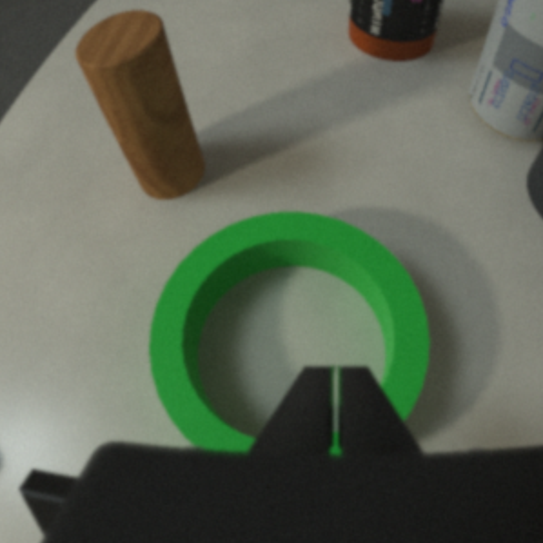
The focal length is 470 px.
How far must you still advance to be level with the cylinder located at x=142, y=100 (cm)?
7.7 cm
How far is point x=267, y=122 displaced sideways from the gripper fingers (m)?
left by 0.036 m
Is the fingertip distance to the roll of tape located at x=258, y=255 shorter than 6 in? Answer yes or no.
yes
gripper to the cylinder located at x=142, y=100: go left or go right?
left
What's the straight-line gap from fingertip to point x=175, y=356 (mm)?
77 mm
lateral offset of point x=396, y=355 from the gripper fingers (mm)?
right by 21 mm
